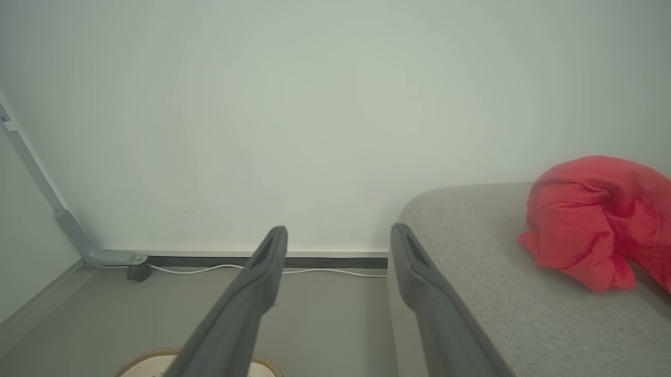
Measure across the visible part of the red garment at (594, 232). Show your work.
Physical span: about 12.7 cm
Endpoints: (594, 156), (594, 292)
Span in the image = 292 - 156 = 136 px
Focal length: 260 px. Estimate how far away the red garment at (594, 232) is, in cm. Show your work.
Depth = focal length * physical span / span in the image = 260 * 12.7 / 136 = 24.3 cm
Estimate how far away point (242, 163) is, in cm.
65.0
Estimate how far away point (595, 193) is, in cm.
22.8
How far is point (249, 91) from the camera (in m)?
0.560
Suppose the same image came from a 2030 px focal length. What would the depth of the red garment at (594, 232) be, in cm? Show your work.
Depth = focal length * physical span / span in the image = 2030 * 12.7 / 136 = 189.6 cm
